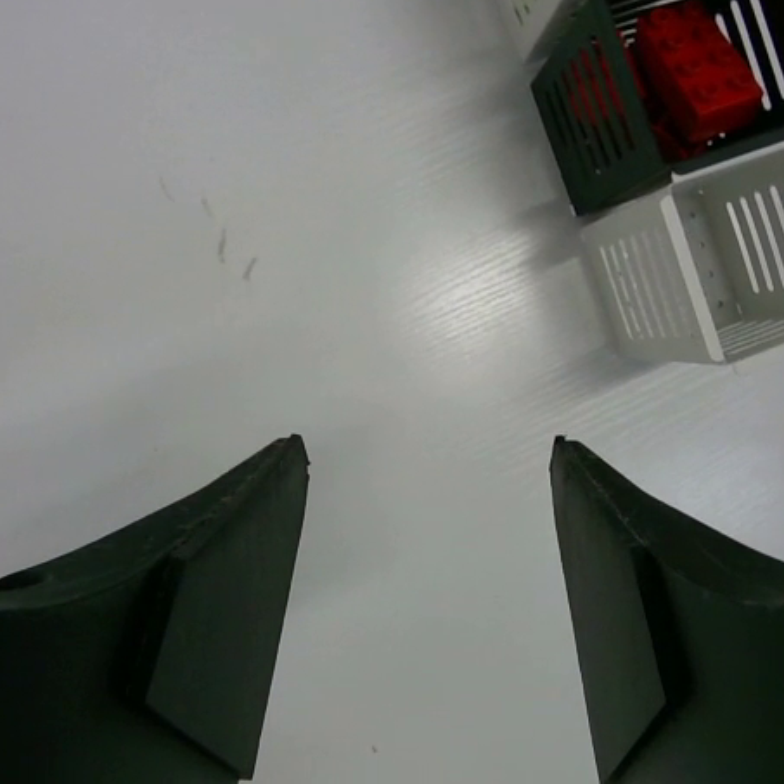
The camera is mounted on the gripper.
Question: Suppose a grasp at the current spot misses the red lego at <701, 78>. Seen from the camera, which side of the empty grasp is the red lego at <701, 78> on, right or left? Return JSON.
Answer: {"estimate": "right"}

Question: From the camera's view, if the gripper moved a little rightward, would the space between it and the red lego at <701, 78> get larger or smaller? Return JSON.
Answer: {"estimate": "smaller"}

